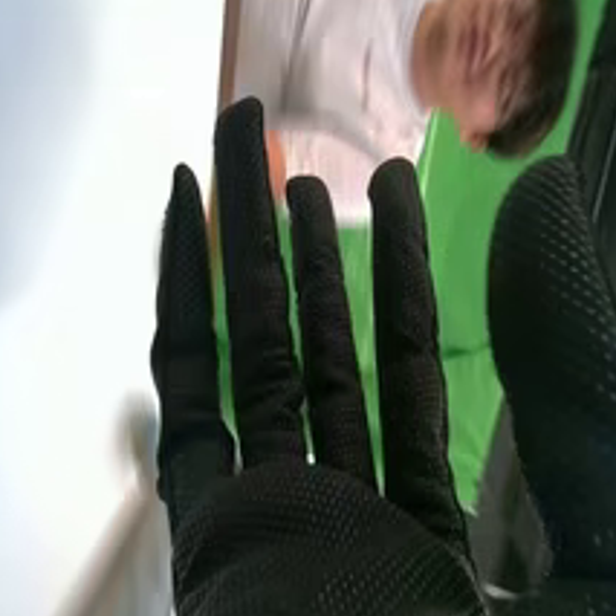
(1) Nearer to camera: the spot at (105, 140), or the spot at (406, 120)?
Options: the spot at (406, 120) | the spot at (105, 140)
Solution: the spot at (105, 140)
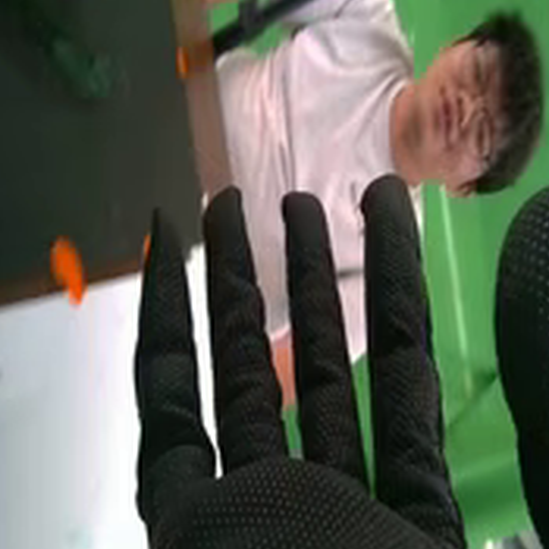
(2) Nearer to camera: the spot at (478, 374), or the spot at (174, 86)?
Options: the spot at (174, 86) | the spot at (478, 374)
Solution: the spot at (174, 86)
